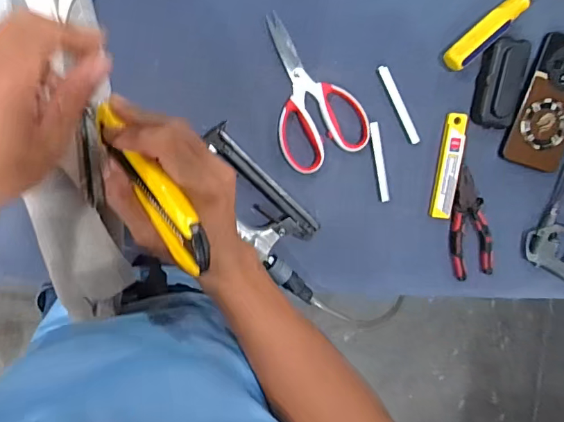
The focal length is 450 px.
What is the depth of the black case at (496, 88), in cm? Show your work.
Edge pixels: (511, 37), (488, 128)
True size across the line of sight: about 11.7 cm
Apparent size = sqrt((511 - 488)^2 + (128 - 37)^2) = 94 px
Distance = focal length * true size / apparent size = 450 * 11.7 / 94 = 56.0 cm
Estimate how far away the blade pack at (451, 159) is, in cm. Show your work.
Edge pixels: (459, 112), (439, 219)
True size across the line of sight: about 13.8 cm
Apparent size = sqrt((459 - 439)^2 + (219 - 112)^2) = 109 px
Distance = focal length * true size / apparent size = 450 * 13.8 / 109 = 57.0 cm
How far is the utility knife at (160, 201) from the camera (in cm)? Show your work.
Edge pixels: (103, 103), (204, 271)
True size across the line of sight: about 13.2 cm
Apparent size = sqrt((204 - 103)^2 + (271 - 103)^2) = 196 px
Distance = focal length * true size / apparent size = 450 * 13.2 / 196 = 30.3 cm
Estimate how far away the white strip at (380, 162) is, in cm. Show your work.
Edge pixels: (373, 121), (385, 202)
True size across the line of sight: about 10.3 cm
Apparent size = sqrt((385 - 373)^2 + (202 - 121)^2) = 82 px
Distance = focal length * true size / apparent size = 450 * 10.3 / 82 = 56.5 cm
